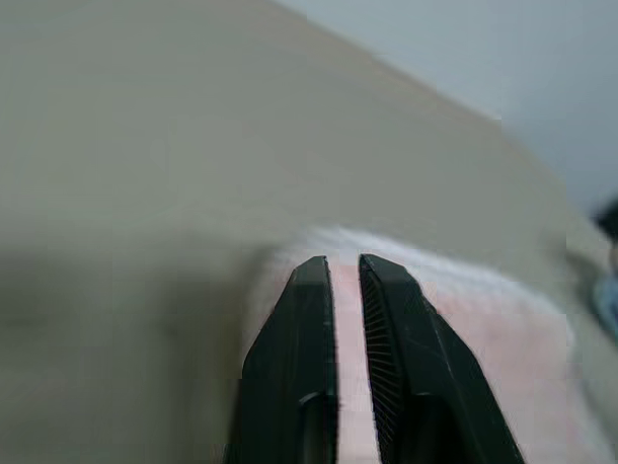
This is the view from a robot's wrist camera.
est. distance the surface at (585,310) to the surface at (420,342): 388 millimeters.
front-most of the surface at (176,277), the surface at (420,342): The surface at (420,342).
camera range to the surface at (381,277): 81 millimeters.
